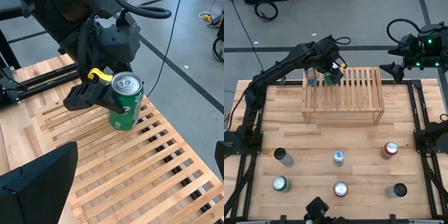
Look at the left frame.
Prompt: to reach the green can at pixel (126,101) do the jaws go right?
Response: No.

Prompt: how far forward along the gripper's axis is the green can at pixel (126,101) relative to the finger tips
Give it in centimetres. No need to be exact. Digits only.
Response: 25

